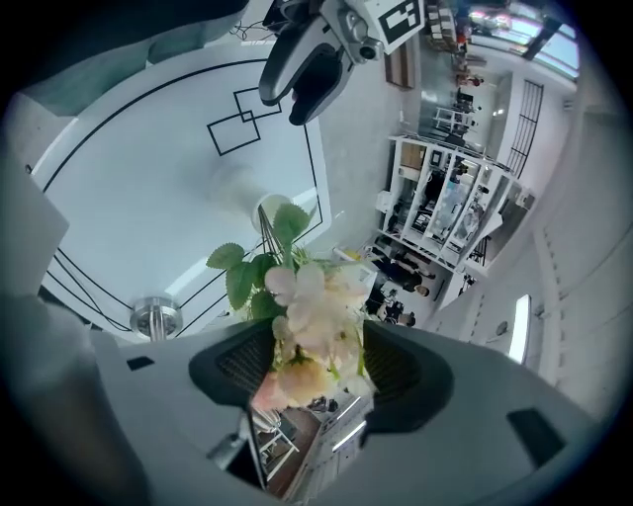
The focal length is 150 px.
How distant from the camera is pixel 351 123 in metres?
1.366

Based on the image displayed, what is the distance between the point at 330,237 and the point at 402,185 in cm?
190.4

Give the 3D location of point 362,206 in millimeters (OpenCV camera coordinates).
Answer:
(750, -726, 2354)

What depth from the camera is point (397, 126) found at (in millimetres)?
1891

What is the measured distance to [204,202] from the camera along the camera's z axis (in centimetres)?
26.0

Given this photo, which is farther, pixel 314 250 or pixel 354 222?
pixel 354 222

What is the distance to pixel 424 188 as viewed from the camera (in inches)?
89.53

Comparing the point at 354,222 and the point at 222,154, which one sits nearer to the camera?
the point at 222,154

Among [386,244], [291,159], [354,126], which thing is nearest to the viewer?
[291,159]

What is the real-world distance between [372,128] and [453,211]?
6.108ft

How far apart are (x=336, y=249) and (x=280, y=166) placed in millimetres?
2015

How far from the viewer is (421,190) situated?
2177 millimetres

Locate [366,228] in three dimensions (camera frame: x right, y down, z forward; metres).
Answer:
(0.990, -0.424, 2.891)

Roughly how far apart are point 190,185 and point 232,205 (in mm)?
102

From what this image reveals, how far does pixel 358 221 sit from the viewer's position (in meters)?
2.532

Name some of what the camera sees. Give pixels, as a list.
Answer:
- flowers (309,317)

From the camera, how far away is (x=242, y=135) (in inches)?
9.73

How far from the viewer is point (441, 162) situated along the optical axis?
168.6 cm
